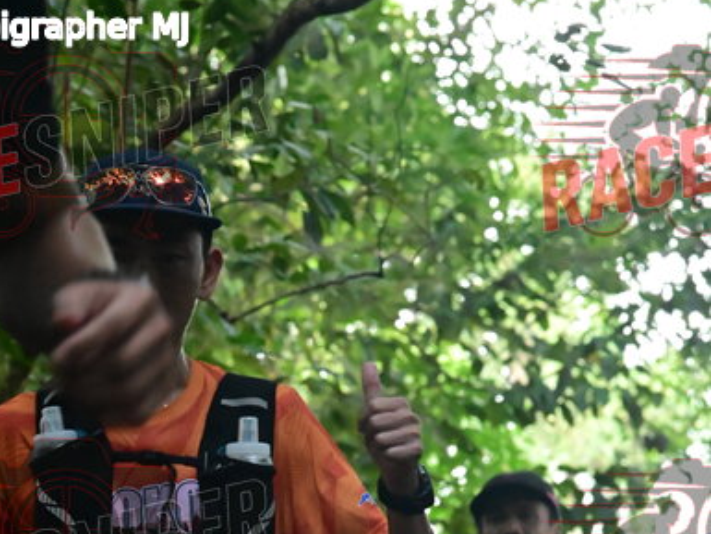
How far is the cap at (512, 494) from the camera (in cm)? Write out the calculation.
Endpoints: (470, 507), (557, 501)
Physical span ~ 19.2 cm
Span in the image = sqrt((557 - 470)**2 + (507 - 501)**2) = 87 px
Focal length ~ 5210 px
Distance = focal length * physical span / span in the image = 5210 * 19.2 / 87 = 1149.8 cm
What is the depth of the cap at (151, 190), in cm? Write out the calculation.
Endpoints: (81, 178), (209, 198)
Physical span ~ 16.5 cm
Span in the image = sqrt((209 - 81)**2 + (198 - 178)**2) = 130 px
Distance = focal length * physical span / span in the image = 5210 * 16.5 / 130 = 661.3 cm
